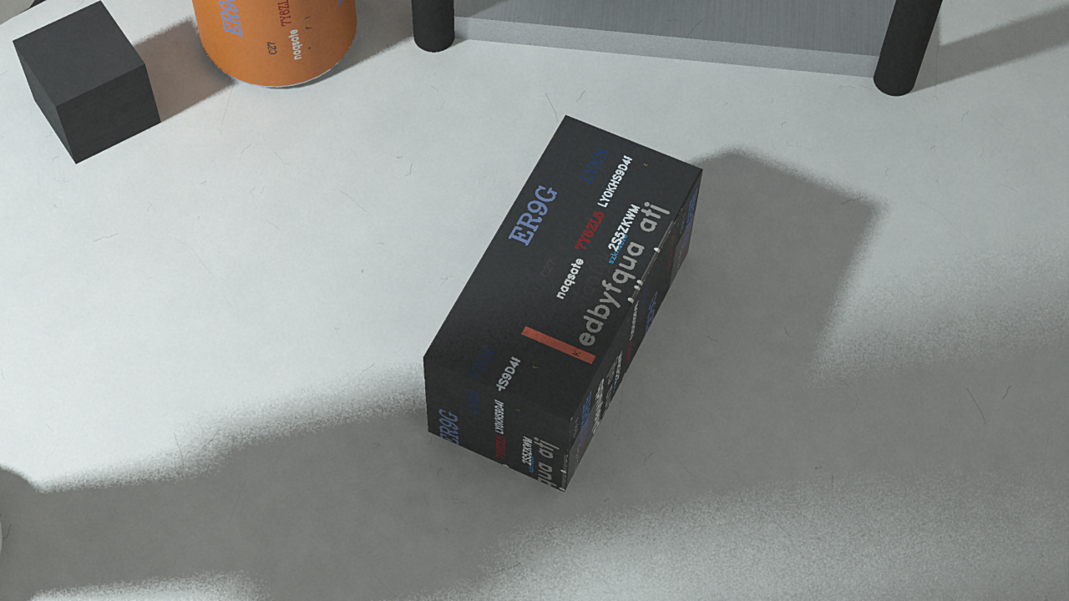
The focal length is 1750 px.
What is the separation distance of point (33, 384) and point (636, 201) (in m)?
0.263

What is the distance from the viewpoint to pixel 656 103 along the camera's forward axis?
32.01 inches

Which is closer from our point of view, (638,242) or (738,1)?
(638,242)

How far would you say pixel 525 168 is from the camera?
793 mm

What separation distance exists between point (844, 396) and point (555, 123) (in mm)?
186

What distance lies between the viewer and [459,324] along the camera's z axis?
2.214ft

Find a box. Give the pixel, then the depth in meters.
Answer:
(560, 302), 0.681 meters

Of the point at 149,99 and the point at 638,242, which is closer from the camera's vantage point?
the point at 638,242

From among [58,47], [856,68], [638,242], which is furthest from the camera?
[856,68]

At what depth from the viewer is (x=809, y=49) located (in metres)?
0.811

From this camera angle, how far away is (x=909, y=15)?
770mm

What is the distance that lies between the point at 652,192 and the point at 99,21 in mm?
263

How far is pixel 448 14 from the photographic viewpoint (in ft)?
2.648

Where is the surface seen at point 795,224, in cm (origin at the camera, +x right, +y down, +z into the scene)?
(11.7, -3.4, 78.0)

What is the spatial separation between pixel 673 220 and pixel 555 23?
15.7cm

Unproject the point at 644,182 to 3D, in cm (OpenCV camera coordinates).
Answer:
(4.5, -4.8, 71.1)

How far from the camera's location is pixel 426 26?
81.0cm

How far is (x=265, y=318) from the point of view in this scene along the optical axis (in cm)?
75.0
